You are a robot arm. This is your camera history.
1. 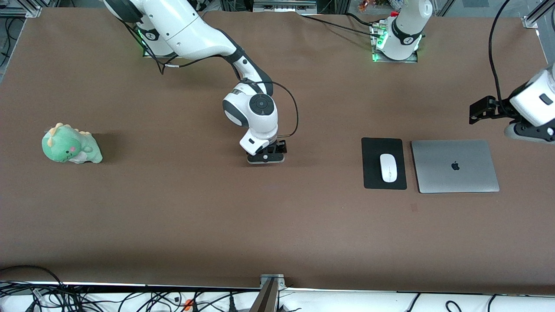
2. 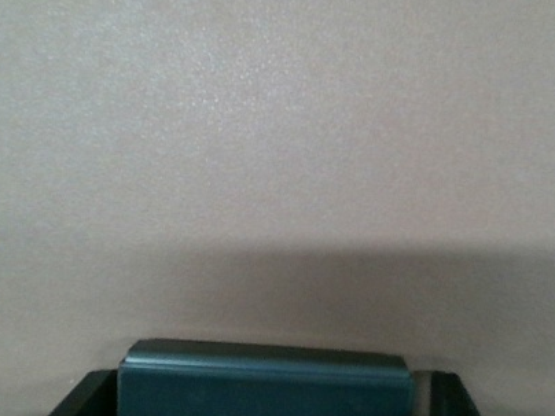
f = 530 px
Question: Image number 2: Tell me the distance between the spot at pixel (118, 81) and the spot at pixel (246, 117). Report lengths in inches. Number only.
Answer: 1.4

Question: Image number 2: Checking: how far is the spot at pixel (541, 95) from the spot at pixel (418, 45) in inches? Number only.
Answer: 1.5

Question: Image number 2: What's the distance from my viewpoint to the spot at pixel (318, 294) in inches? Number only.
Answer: 5.8

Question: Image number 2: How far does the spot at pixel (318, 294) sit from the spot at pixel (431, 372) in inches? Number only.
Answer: 1.5

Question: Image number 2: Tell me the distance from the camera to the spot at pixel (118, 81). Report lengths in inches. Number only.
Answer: 5.9

